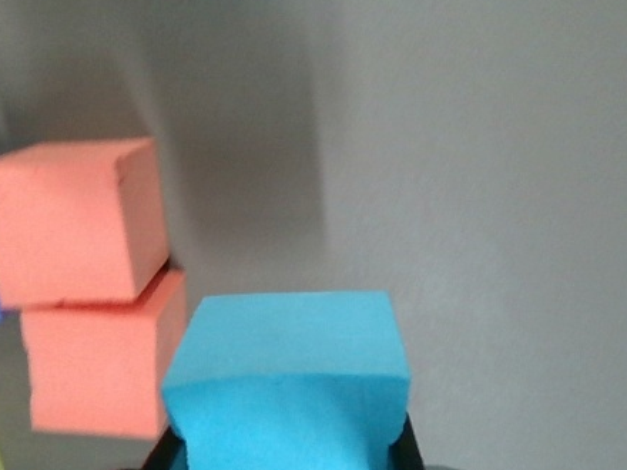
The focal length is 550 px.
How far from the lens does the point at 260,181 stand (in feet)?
0.922

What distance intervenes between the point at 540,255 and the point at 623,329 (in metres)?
0.068

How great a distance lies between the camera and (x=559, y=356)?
307 mm

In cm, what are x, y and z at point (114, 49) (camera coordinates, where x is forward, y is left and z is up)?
(26.4, 9.4, 8.8)

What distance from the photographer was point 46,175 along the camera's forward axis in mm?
222

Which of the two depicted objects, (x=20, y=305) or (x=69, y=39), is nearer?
(x=20, y=305)

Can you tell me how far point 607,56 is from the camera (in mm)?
261

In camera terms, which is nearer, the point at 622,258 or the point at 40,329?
the point at 40,329

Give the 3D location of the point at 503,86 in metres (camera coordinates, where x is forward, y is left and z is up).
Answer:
(0.265, -0.092, 0.072)

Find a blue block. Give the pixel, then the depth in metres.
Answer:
[289, 447], 0.133 metres

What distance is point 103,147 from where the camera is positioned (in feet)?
0.857

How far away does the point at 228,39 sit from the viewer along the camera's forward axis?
0.860ft

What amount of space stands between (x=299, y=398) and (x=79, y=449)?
25.9 centimetres

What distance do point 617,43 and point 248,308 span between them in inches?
8.66

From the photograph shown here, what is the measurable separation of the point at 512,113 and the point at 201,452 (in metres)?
0.216

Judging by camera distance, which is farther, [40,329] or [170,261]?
[170,261]

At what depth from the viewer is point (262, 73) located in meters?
0.266

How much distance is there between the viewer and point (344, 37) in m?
0.261
